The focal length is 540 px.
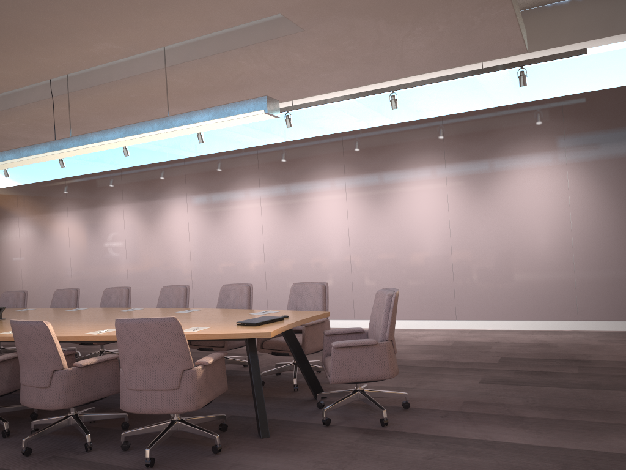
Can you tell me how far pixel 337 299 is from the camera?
8.50 m

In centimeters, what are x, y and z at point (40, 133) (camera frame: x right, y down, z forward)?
(-373, -138, 741)

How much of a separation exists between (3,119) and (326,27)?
4.39m

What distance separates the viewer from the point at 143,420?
4.45m

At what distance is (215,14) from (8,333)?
10.6ft

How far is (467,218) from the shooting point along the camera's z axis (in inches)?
299

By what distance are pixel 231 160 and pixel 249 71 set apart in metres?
4.06

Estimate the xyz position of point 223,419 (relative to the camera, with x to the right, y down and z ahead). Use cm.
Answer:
(-67, 137, 403)

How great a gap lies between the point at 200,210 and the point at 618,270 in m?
6.57

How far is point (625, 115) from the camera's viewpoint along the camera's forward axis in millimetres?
6727

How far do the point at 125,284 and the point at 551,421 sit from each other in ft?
28.1

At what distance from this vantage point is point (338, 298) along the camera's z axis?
334 inches

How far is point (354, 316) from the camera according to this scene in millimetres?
8374

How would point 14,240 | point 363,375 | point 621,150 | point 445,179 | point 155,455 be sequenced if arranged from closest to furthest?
point 155,455, point 363,375, point 621,150, point 445,179, point 14,240

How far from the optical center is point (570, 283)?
23.1 ft

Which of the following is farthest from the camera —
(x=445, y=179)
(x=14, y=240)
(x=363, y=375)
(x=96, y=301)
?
(x=14, y=240)

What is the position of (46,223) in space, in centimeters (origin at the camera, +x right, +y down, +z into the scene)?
(-565, -25, 1147)

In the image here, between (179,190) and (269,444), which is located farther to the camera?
(179,190)

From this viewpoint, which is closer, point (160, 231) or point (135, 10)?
point (135, 10)

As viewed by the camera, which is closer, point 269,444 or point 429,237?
point 269,444

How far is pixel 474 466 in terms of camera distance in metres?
3.16

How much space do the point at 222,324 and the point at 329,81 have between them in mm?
2965

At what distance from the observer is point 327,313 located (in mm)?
4692
